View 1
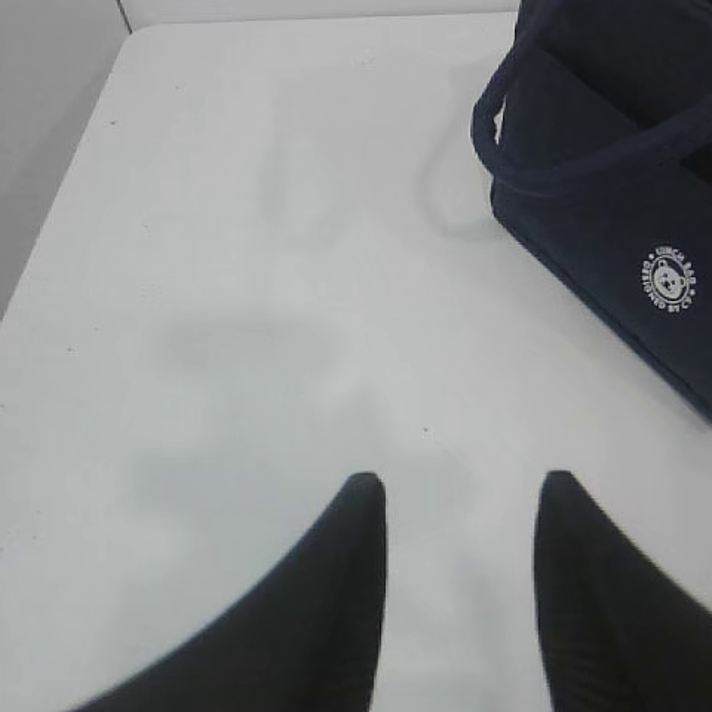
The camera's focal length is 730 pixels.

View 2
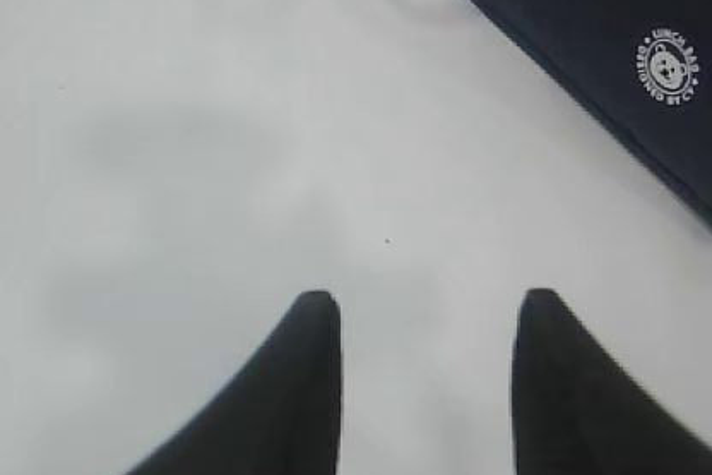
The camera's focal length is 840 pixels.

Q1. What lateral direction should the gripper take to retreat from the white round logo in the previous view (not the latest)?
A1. left

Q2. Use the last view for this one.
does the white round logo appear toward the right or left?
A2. right

